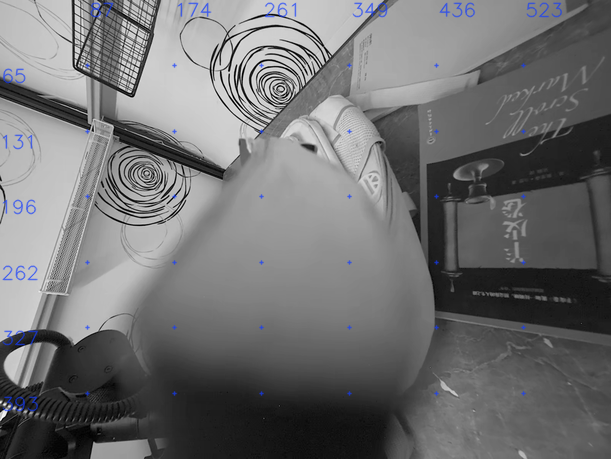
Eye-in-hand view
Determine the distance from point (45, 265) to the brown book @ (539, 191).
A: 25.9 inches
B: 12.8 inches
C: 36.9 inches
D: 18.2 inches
C
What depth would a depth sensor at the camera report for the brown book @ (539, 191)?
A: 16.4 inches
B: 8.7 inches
B
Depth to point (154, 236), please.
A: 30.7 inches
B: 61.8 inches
A
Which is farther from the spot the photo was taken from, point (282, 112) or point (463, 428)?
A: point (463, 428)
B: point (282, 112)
B
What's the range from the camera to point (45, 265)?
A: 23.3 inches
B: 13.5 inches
A
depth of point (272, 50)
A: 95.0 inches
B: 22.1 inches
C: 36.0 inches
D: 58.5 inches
B
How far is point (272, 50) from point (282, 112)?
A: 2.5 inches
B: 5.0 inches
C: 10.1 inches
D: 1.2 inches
B
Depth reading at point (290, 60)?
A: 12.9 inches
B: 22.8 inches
B
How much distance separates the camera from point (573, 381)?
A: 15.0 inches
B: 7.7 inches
B
